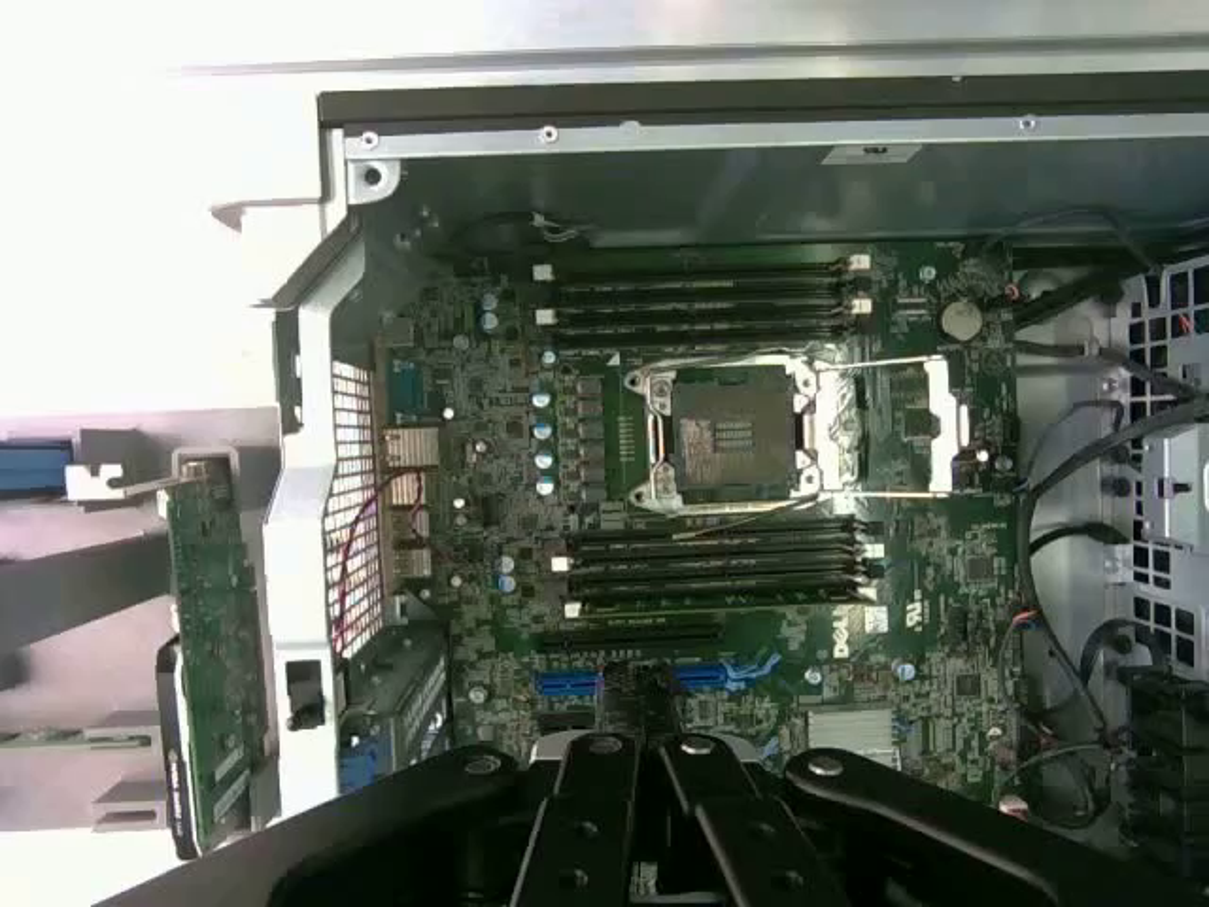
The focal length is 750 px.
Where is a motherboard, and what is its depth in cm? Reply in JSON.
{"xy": [724, 467], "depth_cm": 35.9}
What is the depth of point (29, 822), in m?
0.37
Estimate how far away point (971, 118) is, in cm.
21.1
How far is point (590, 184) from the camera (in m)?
0.27
